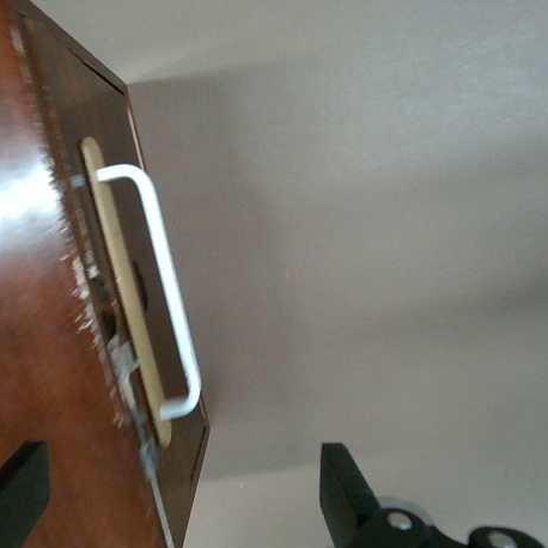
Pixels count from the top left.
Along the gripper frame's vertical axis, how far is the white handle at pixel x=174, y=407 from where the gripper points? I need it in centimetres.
2.7 cm down
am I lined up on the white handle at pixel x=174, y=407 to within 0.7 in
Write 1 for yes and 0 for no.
0
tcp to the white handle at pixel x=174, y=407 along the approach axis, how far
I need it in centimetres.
14.2 cm
